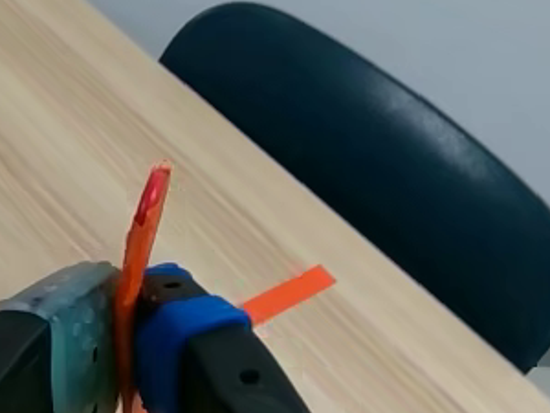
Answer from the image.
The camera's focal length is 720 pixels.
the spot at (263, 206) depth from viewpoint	22.9 inches
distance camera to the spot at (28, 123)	21.9 inches
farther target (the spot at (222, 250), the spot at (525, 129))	the spot at (525, 129)
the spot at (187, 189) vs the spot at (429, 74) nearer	the spot at (187, 189)
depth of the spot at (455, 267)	23.5 inches
